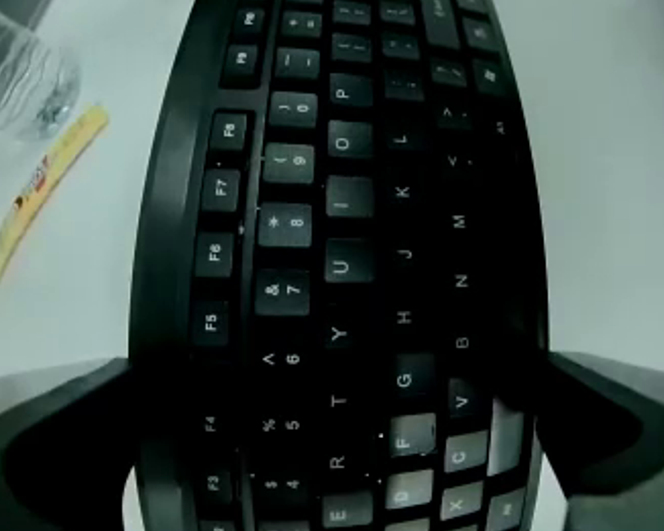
Does the photo show a keyboard? True or false?

True.

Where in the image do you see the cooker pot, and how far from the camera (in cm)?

Can't see any cooker pot.

